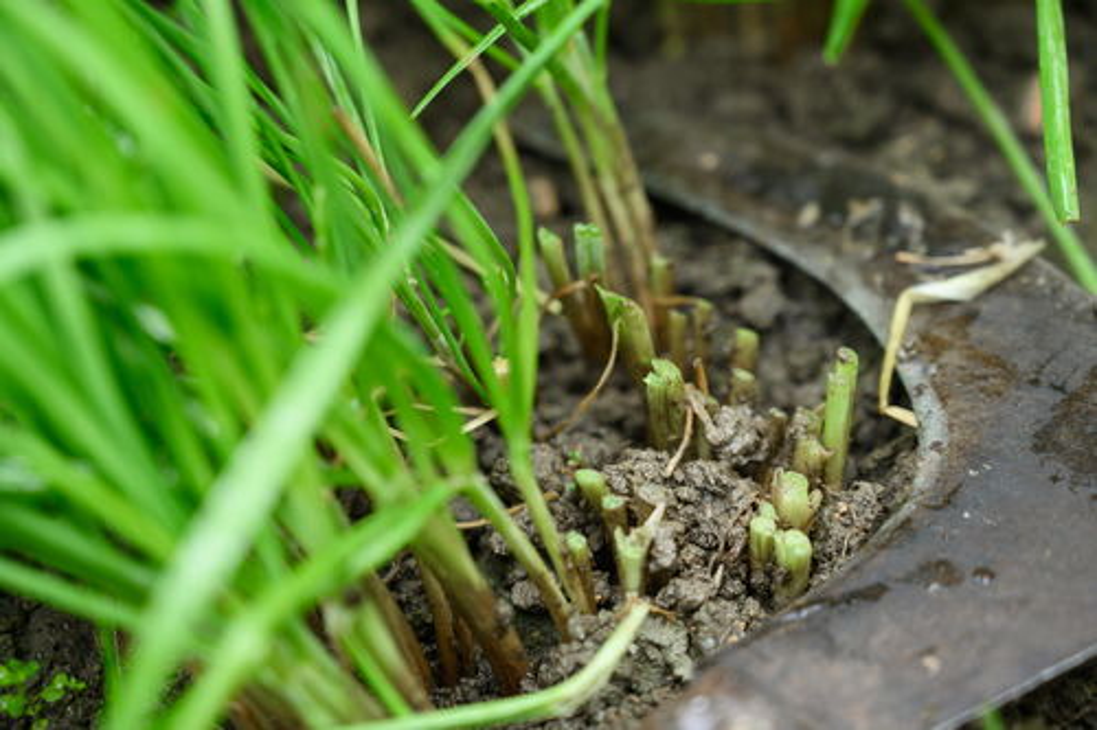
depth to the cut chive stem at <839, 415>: 37 cm
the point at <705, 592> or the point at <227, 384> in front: the point at <227, 384>
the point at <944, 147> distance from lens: 53 cm
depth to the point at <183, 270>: 28 cm
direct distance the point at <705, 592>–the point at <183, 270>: 12 cm
